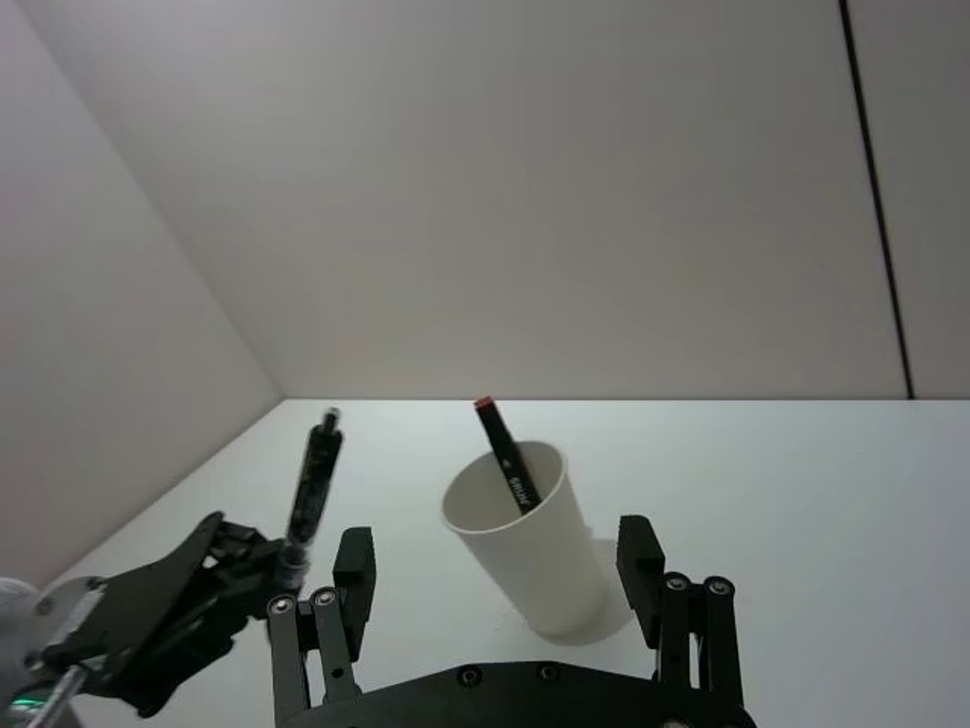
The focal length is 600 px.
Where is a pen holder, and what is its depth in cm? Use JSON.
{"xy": [537, 554], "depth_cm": 36.0}
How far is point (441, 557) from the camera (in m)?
0.541
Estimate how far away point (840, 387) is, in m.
0.480
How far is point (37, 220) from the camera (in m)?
0.812
